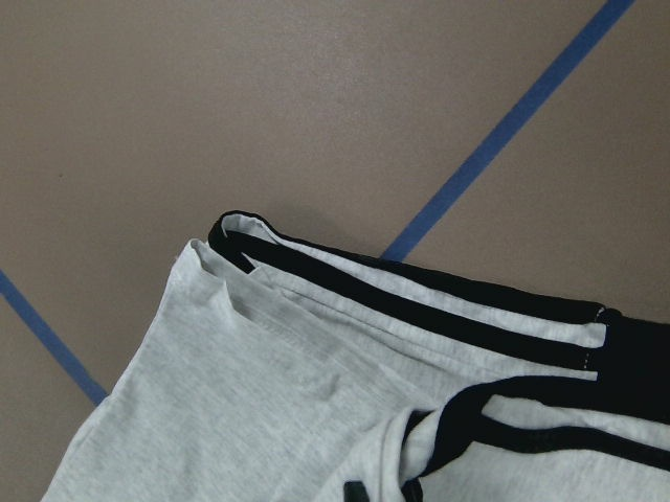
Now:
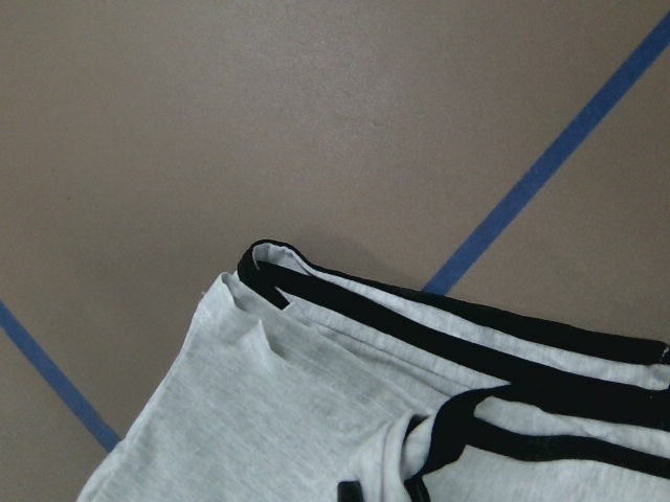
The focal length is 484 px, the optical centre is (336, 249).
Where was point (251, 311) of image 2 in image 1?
[219, 274]
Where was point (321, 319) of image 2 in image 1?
[287, 284]
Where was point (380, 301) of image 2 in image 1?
[339, 267]
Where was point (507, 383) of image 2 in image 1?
[456, 342]
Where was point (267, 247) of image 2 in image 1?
[238, 217]
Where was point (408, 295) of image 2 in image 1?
[366, 261]
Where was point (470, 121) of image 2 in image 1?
[427, 98]
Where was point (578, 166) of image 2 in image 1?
[527, 139]
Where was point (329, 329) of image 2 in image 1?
[293, 293]
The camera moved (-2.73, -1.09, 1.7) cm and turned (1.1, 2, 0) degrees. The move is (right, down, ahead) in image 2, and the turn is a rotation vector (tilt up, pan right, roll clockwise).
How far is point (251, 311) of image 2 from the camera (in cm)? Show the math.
Match in image 1: (219, 274)
Lens distortion: small
Corrected for the turn = (219, 274) rotated by (-1.1, -2, 0) degrees = (201, 284)
Disparity in x = 201 − 251 = -50 px
Pixels from centre = 201 − 336 = -135 px
Depth = (focal length × move right − pixels from centre × move ahead) / disparity = (484 × (-2.73) − (-135) × 1.7) / (-50) = (-1321.32 − (-229.5)) / (-50) = -1091.82 / (-50) = 21.8 cm
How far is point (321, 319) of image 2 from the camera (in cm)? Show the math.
Match in image 1: (287, 284)
Lens distortion: small
Corrected for the turn = (287, 284) rotated by (-1.1, -2, 0) degrees = (270, 294)
Disparity in x = 270 − 321 = -51 px
Pixels from centre = 270 − 336 = -66 px
Depth = (focal length × move right − pixels from centre × move ahead) / disparity = (484 × (-2.73) − (-66) × 1.7) / (-51) = (-1321.32 − (-112.2)) / (-51) = -1209.12 / (-51) = 23.7 cm
